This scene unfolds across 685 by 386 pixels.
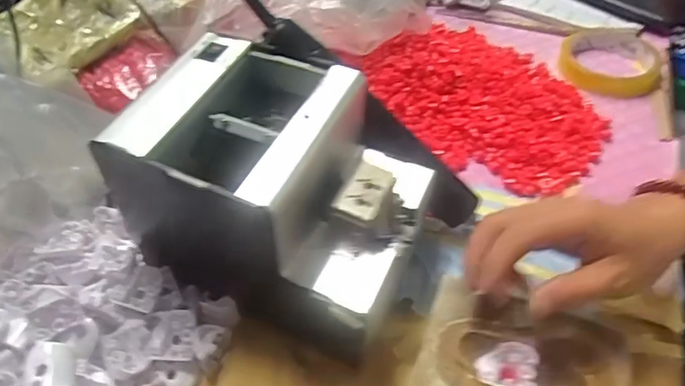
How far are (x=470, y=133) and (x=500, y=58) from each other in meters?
0.12

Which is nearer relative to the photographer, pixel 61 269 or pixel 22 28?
pixel 61 269

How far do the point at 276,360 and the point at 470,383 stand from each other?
125mm

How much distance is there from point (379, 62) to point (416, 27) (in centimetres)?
5.8

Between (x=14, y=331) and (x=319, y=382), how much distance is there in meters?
0.20

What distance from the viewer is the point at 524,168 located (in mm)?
472

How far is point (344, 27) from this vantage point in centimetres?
51.7

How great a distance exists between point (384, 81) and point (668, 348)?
0.999 ft

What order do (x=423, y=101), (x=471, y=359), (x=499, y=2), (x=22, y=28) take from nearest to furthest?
(x=471, y=359) < (x=423, y=101) < (x=22, y=28) < (x=499, y=2)

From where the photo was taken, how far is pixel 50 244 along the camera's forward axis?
35.9 cm

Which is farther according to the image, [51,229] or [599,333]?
[51,229]

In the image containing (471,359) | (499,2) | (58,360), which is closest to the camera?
(58,360)

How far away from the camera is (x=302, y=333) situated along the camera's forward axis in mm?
364

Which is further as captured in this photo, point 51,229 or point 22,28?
point 22,28

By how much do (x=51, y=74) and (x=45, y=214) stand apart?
14.5 centimetres

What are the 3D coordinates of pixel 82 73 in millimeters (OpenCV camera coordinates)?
(-264, -121, 500)

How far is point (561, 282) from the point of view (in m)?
0.31

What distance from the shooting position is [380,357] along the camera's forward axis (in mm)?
359

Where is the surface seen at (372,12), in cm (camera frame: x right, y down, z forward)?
(2.8, -17.8, 51.5)

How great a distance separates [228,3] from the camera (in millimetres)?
437

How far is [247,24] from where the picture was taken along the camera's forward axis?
432mm

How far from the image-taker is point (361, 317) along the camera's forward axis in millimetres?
296

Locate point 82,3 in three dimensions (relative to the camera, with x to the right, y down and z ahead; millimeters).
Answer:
(-289, -211, 545)
